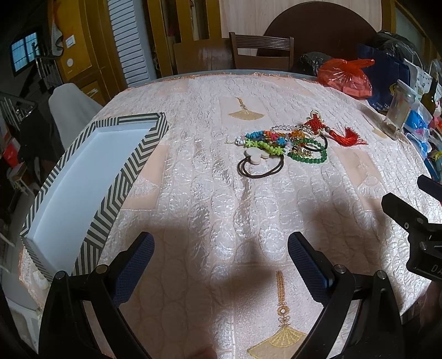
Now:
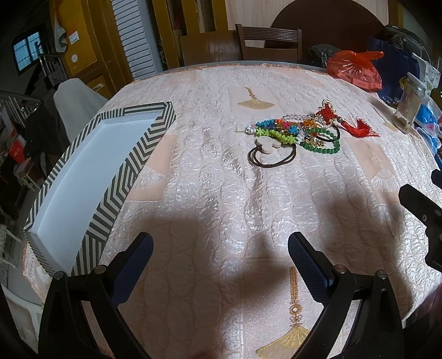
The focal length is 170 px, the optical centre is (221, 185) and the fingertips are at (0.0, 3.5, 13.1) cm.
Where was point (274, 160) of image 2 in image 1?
[262, 171]
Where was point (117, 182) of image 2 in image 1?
[113, 191]
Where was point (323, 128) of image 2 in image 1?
[311, 138]
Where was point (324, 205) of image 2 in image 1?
[309, 213]
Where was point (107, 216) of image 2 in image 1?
[103, 224]
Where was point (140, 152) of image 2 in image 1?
[134, 163]
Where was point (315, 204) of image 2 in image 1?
[301, 212]
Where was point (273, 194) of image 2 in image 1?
[261, 203]
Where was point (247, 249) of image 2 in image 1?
[236, 255]
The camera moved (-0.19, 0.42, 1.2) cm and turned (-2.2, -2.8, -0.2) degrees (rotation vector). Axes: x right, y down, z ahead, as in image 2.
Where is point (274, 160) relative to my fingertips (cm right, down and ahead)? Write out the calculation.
In image 1: (262, 171)
Lens distortion: small
Corrected for the turn = (262, 171) rotated by (2.2, 2.8, 0.2) degrees = (271, 164)
Disparity in y = 164 - 160 = 4 px, too small to triangulate
Depth ≈ 21.3 cm
Right of the camera ≈ 7.0 cm
Down from the camera ≈ -3.3 cm
Offset = (right, down, depth) - fingertips = (7.0, -3.3, 21.3) - (0.0, 3.5, 13.1) = (7.0, -6.8, 8.2) cm
Between the fingers? no
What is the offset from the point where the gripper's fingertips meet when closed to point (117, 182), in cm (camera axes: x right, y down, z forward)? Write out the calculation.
In image 1: (113, 191)
Lens distortion: too large to triangulate
Depth ≈ 17.7 cm
Right of the camera ≈ -12.5 cm
Down from the camera ≈ -0.4 cm
Offset = (right, down, depth) - fingertips = (-12.5, -0.4, 17.7) - (0.0, 3.5, 13.1) = (-12.5, -3.9, 4.6) cm
Between the fingers? no
